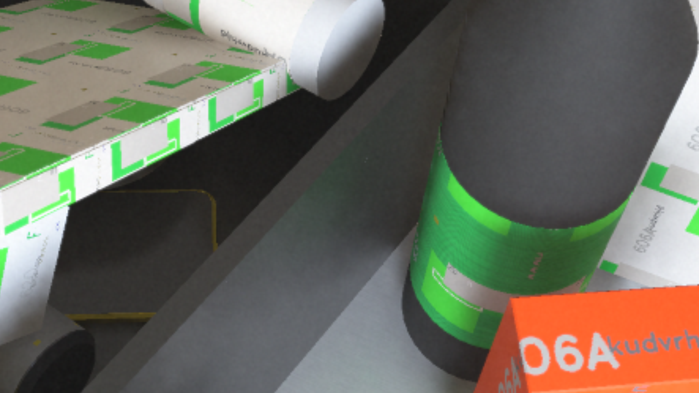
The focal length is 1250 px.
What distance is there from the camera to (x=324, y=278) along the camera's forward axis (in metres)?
0.587

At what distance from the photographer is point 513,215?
0.504 m

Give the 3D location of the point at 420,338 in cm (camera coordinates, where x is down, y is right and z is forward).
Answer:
(7.2, 3.6, 63.6)

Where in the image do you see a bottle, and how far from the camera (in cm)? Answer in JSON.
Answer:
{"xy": [553, 103], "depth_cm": 44.2}

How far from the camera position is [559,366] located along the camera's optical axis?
43.6 cm

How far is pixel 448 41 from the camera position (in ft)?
1.781

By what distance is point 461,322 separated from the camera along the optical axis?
0.592 metres

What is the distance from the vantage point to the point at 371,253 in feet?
2.089

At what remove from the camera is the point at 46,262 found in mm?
535

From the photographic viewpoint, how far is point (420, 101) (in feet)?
1.830
